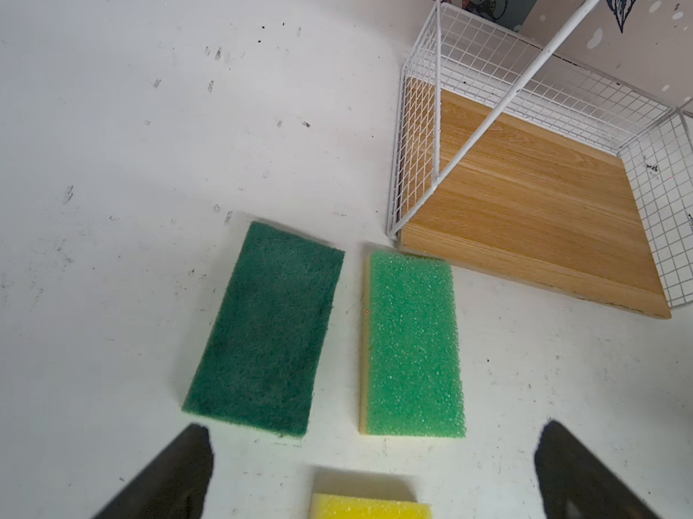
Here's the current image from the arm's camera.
If the dark green sponge @ (265, 327) were moved halfway toward the light green sponge @ (412, 343), would it then be right of the light green sponge @ (412, 343) in the camera's view?
Answer: no
Sweeping the gripper from the image's right edge toward its left edge, which object does it meet first, the dark green sponge @ (265, 327) or the light green sponge @ (412, 343)?
Answer: the light green sponge
